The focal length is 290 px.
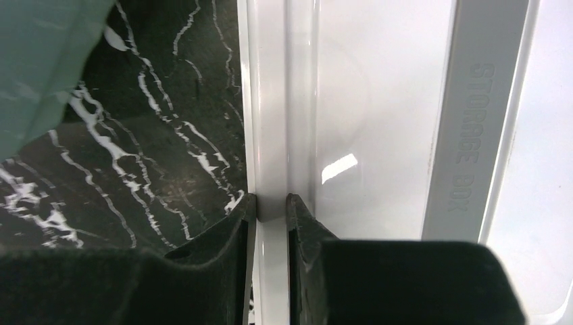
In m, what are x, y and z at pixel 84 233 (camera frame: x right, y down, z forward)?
(-0.178, 0.060, 0.256)

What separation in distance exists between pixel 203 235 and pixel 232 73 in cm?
12.5

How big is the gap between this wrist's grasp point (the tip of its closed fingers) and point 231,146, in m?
0.073

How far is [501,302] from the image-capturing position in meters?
0.030

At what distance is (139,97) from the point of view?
198 millimetres

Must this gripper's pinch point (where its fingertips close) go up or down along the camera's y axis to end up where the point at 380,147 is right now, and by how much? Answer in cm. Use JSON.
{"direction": "up", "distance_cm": 2.9}

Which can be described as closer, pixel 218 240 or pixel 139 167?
pixel 218 240

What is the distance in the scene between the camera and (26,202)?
0.811 feet

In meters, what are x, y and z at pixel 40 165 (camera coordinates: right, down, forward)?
(-0.196, 0.000, 0.230)

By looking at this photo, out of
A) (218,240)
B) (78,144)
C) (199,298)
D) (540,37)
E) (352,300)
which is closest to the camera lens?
(352,300)

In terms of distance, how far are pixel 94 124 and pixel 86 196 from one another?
2.62 inches

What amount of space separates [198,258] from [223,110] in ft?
0.461

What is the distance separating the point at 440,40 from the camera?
0.170 metres

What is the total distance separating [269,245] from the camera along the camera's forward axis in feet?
0.523

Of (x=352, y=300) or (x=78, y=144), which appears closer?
(x=352, y=300)

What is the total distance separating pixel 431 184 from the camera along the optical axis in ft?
0.651

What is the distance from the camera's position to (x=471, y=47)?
172mm

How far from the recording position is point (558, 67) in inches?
6.74

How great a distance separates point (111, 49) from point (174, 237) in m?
0.150

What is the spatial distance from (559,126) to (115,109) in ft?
0.965

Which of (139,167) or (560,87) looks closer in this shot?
(560,87)

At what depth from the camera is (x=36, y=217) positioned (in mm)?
253

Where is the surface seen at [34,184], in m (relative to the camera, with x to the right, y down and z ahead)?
(-0.207, 0.016, 0.238)

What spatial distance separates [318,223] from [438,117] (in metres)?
0.133

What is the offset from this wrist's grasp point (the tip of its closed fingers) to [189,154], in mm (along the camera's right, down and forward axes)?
(-63, -25, 64)

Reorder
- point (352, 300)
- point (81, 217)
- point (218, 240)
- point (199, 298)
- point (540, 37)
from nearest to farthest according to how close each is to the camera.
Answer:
1. point (352, 300)
2. point (199, 298)
3. point (218, 240)
4. point (540, 37)
5. point (81, 217)

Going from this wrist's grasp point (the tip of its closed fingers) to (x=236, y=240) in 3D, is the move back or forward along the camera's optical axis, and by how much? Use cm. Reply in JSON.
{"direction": "back", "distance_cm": 6.0}
